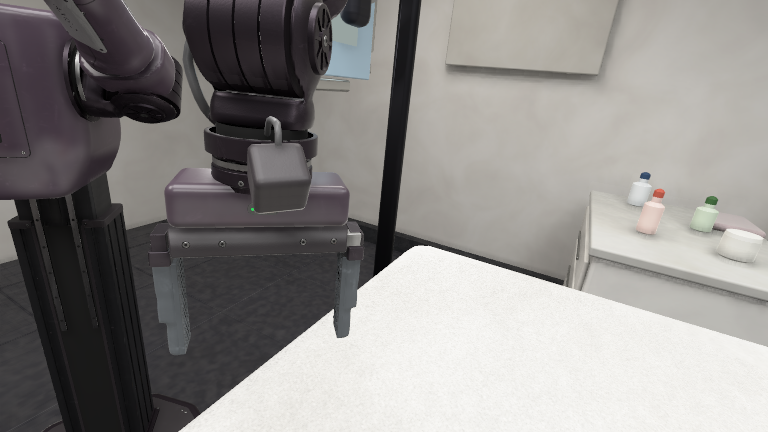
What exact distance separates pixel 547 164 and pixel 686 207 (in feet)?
2.48

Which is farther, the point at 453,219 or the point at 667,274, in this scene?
the point at 453,219

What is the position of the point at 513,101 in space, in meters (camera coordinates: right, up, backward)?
(0.818, 0.724, -2.304)

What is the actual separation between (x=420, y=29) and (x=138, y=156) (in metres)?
2.28

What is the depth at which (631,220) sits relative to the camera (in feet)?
5.20

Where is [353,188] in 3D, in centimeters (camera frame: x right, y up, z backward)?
(-25.6, 23.1, -306.4)

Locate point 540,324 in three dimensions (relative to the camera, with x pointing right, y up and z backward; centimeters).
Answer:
(29.3, -20.3, -68.2)

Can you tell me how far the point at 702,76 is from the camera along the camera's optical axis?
6.080 ft

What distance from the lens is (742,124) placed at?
182.8cm

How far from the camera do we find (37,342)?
165.0 cm

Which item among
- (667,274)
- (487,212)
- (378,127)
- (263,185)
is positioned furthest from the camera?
(378,127)

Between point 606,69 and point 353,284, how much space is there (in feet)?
7.64

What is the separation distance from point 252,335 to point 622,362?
5.434ft

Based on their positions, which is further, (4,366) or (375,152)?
(375,152)

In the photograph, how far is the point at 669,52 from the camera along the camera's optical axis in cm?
189.0

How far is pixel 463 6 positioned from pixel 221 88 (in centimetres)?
243.3

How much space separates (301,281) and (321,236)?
2199 mm

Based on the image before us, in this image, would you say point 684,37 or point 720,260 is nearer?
point 720,260

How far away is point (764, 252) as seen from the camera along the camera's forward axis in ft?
4.46

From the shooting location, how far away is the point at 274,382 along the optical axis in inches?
19.48

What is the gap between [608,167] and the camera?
7.053ft

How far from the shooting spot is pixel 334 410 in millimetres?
462

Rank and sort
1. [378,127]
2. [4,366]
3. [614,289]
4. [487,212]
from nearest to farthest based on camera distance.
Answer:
1. [614,289]
2. [4,366]
3. [487,212]
4. [378,127]
